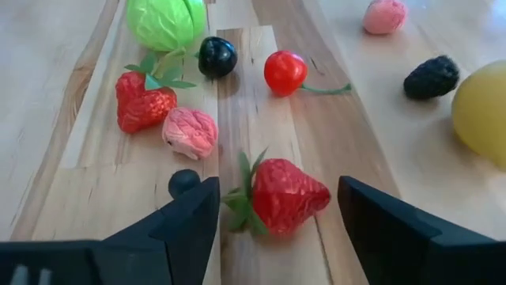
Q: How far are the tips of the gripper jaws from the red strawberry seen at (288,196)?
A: 1.0 cm.
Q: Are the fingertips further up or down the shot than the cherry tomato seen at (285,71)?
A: The fingertips are further down in the shot.
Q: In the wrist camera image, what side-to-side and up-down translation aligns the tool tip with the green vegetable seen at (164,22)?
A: Approximately 6.8 cm left and 7.0 cm up.
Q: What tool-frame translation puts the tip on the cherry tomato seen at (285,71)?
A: 0.5 cm right, 4.2 cm up and 5.6 cm forward from the fingertips.
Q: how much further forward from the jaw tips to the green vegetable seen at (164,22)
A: Approximately 7.9 cm.
